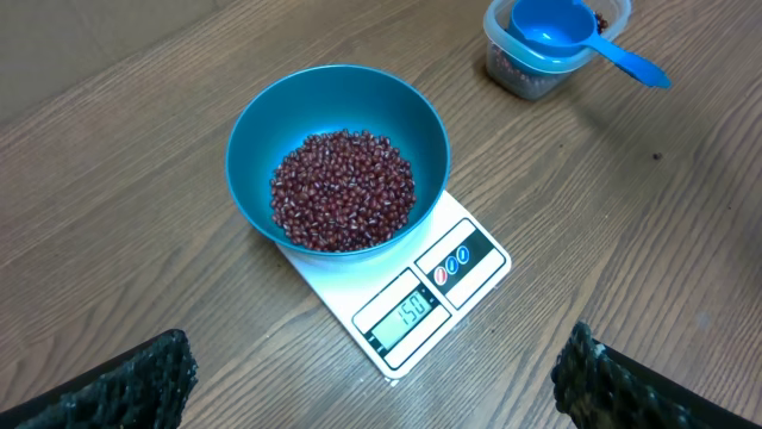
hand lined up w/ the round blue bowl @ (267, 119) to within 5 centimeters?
No
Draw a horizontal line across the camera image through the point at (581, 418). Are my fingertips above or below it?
In the camera image, the fingertips are above the point at (581, 418).
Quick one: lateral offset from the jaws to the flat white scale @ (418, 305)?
It's 3.0 centimeters to the right.
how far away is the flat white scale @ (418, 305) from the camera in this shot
It's about 32.8 centimeters away.
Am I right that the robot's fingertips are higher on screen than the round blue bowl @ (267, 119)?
No.
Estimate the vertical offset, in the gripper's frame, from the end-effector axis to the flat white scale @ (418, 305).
Move the gripper 14.0 centimeters down.
